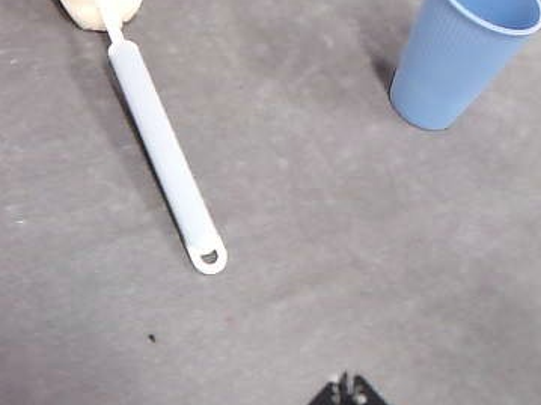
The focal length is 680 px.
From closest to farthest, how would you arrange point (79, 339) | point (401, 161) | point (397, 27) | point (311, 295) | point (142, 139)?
1. point (79, 339)
2. point (311, 295)
3. point (142, 139)
4. point (401, 161)
5. point (397, 27)

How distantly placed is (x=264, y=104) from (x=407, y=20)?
197mm

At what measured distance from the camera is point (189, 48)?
1.697 ft

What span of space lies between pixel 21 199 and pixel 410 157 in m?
0.266

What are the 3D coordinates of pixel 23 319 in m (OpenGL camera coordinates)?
(-0.123, -0.060, -0.356)

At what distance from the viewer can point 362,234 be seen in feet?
1.473

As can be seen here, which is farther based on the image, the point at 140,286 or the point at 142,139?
the point at 142,139

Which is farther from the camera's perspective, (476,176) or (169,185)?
(476,176)

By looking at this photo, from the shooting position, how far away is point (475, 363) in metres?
0.408

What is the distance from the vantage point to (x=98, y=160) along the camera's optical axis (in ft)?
1.415

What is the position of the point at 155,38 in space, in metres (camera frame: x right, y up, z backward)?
(-0.080, 0.116, -0.515)

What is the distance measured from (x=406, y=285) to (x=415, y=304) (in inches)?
0.58

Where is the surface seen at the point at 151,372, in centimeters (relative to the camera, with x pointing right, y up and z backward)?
(-6.1, -8.8, -35.5)

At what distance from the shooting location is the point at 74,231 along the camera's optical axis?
39.6 cm

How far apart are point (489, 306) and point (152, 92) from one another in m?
0.256

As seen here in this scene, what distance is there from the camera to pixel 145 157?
44.3cm

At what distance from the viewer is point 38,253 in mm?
382

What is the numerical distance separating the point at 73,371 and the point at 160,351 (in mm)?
43

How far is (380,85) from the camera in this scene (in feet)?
1.807

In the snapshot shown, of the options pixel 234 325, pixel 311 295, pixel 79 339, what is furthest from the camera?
pixel 311 295

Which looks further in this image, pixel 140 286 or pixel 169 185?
pixel 169 185

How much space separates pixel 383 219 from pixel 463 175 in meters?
0.091

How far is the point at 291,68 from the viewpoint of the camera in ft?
1.755
